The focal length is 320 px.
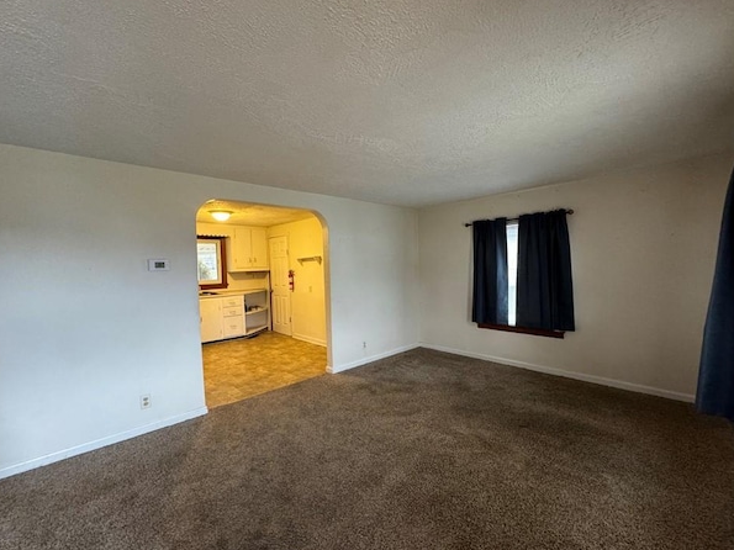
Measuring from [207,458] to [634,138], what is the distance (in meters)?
4.04

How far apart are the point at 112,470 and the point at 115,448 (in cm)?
37

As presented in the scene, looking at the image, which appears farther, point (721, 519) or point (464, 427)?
point (464, 427)

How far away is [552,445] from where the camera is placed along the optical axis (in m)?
2.41

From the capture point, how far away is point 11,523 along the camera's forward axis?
171 centimetres

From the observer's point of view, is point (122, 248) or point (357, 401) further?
point (357, 401)

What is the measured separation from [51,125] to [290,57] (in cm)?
171

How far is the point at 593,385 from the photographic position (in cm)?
360

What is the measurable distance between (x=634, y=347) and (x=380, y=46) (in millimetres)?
3888

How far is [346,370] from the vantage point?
14.0 feet

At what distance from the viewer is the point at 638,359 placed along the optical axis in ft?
11.1

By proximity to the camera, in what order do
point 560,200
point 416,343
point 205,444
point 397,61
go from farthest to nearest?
point 416,343
point 560,200
point 205,444
point 397,61

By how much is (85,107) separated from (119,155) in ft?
2.68

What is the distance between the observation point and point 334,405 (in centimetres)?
318

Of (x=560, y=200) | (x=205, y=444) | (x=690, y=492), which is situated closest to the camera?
(x=690, y=492)

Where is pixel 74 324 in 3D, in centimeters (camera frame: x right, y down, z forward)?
(-229, 39, 242)

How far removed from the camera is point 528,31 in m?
1.31

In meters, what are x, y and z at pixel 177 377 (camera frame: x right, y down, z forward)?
(-1.79, 0.97, 2.92)

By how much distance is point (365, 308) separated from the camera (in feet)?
15.0

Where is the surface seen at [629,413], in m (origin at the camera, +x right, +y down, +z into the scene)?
(2.38, 1.27, 2.89)

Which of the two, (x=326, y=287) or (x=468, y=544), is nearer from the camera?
(x=468, y=544)

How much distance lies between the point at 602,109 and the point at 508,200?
7.75 feet

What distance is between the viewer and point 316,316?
228 inches
